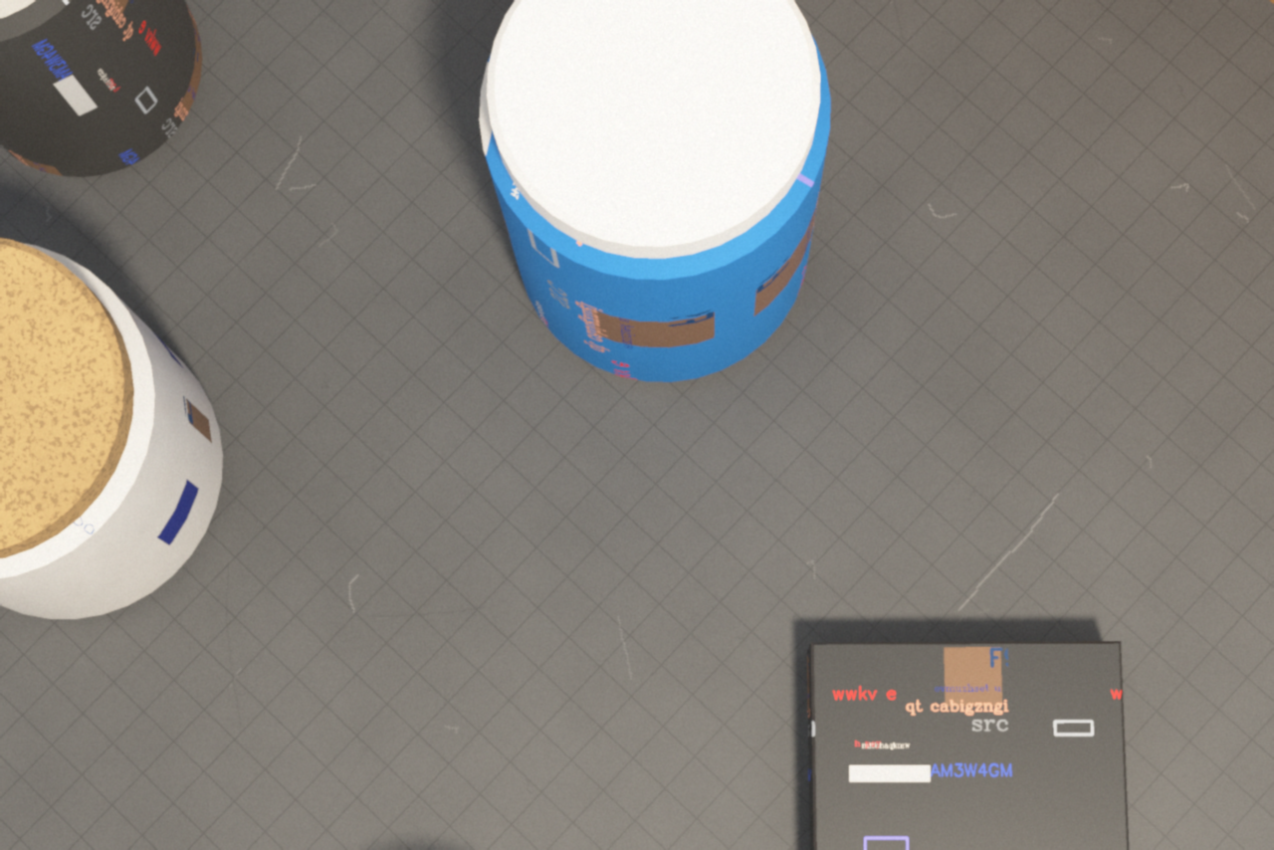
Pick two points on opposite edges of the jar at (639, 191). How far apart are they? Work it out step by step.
Actual size ≈ 7.9 cm
Opposite edges: (496, 191), (818, 191)
Size in the image = 818 − 496 = 322 px
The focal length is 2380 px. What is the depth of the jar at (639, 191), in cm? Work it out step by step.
Depth = focal length × actual size ÷ size in the image = 2380 × 7.9 ÷ 322 = 58.4 cm
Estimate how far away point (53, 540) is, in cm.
59.9
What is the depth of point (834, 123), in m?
0.716
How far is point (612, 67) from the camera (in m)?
0.568
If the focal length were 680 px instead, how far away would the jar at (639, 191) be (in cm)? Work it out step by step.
Depth = focal length × actual size ÷ size in the image = 680 × 7.9 ÷ 322 = 16.7 cm
